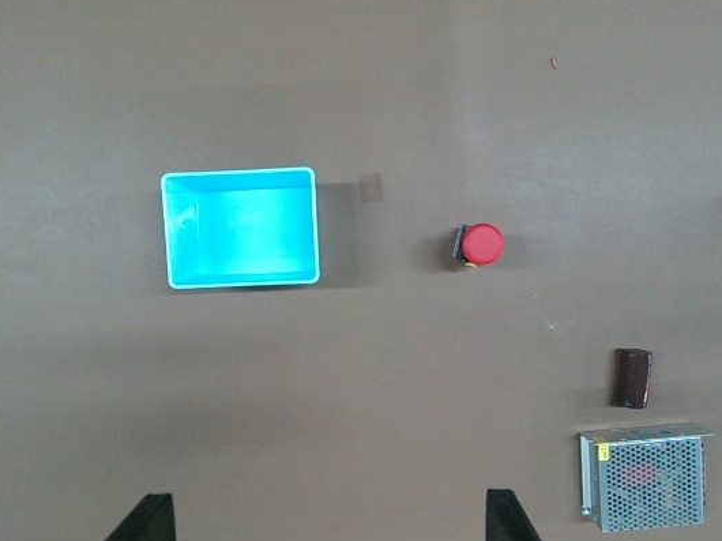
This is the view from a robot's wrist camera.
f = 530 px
width (the red button): 4cm
the red button z-depth: 49cm
